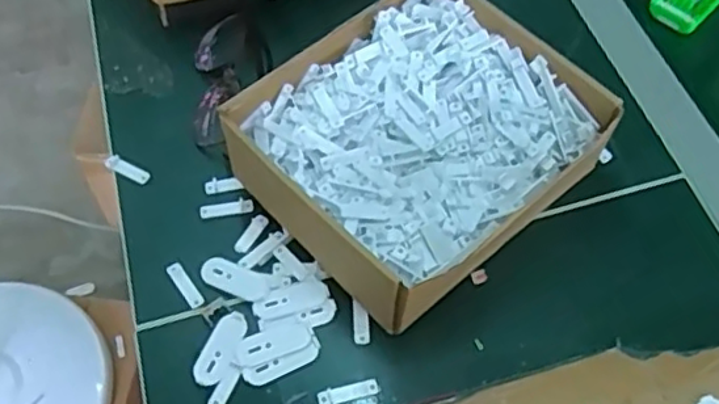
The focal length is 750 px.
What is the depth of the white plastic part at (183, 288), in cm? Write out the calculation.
Edge pixels: (170, 264), (200, 306)
Actual size: about 3.5 cm
Apparent size = sqrt((200 - 170)^2 + (306 - 264)^2) = 52 px
Depth = focal length * actual size / apparent size = 750 * 3.5 / 52 = 50.5 cm
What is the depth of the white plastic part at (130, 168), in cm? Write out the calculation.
Edge pixels: (106, 158), (148, 181)
Actual size: about 3.6 cm
Apparent size = sqrt((148 - 106)^2 + (181 - 158)^2) = 48 px
Depth = focal length * actual size / apparent size = 750 * 3.6 / 48 = 56.2 cm
